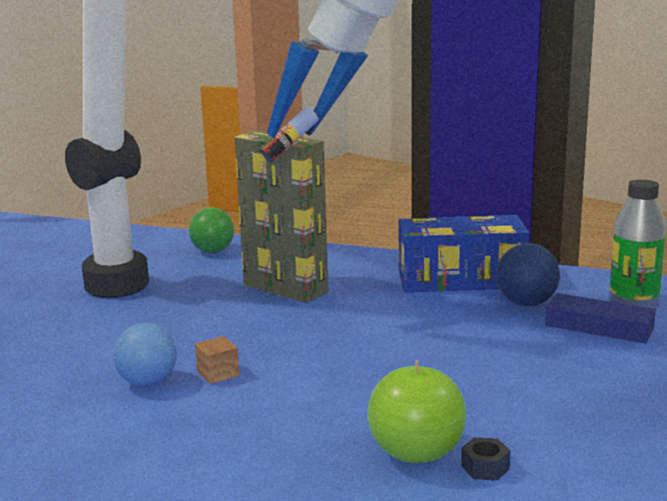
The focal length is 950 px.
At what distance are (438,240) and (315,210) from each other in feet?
0.461

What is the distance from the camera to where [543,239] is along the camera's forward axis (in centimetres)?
229.4

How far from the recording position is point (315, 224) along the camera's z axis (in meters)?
1.024

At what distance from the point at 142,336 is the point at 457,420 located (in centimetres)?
29.8

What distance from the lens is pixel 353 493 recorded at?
0.708 meters

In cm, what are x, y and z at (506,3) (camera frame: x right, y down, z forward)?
(38.7, -55.1, 212.1)

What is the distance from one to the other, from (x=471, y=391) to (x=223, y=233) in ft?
1.440

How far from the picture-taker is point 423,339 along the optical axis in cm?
95.0

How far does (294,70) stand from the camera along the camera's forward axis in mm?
870

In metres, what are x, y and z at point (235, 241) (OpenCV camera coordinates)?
(-0.127, -0.012, 1.237)

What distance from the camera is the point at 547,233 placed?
7.499 feet

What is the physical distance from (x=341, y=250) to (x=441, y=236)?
0.621 ft

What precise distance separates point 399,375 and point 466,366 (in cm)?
17.7

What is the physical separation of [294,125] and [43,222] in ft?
1.780

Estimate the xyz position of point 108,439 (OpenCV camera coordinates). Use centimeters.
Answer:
(-18.5, 15.5, 78.8)

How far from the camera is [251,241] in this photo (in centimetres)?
106.5

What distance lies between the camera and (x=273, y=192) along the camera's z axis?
3.357 feet

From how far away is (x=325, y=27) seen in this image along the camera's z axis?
34.31 inches
